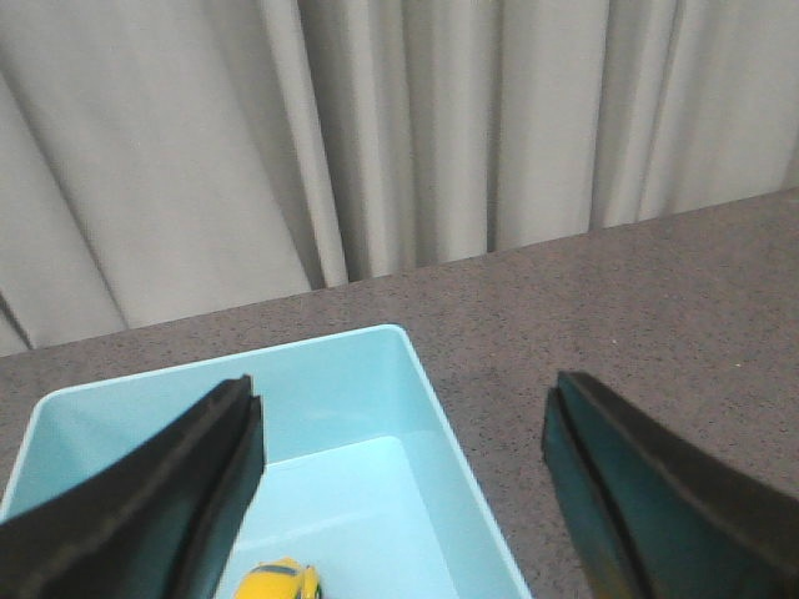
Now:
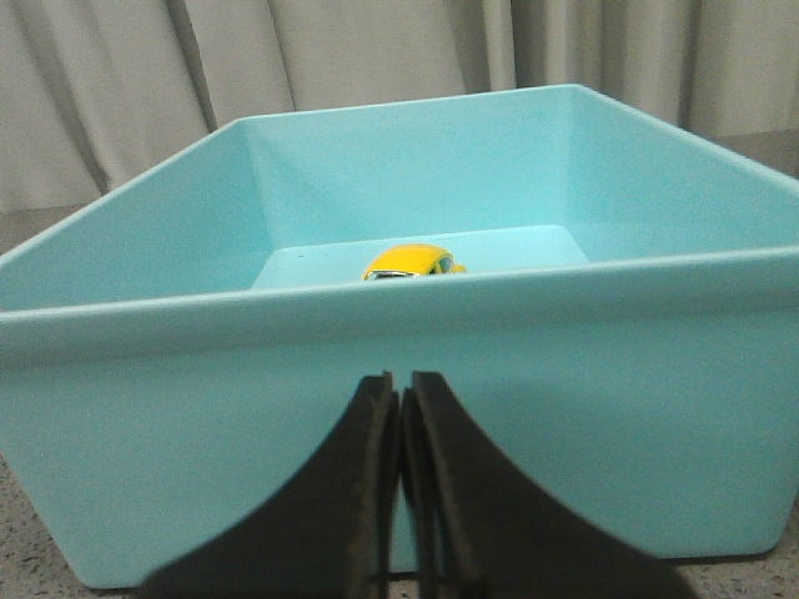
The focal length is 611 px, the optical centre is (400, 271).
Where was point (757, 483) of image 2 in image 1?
out of view
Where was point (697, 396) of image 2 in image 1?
out of view
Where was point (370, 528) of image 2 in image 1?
on the gripper
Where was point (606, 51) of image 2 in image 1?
[424, 170]
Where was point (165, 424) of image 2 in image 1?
out of view
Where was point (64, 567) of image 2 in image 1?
out of view
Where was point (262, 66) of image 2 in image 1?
[58, 230]
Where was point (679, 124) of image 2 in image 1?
[492, 228]
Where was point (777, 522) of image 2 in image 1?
out of view
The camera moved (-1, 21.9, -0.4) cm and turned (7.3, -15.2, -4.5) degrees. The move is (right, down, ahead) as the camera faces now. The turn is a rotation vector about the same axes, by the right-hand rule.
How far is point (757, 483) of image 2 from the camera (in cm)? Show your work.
In image 1: out of view, so can't triangulate
Depth by eye ≈ 16.2 cm
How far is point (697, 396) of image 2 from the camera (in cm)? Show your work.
In image 1: out of view, so can't triangulate
Depth by eye ≈ 15.0 cm
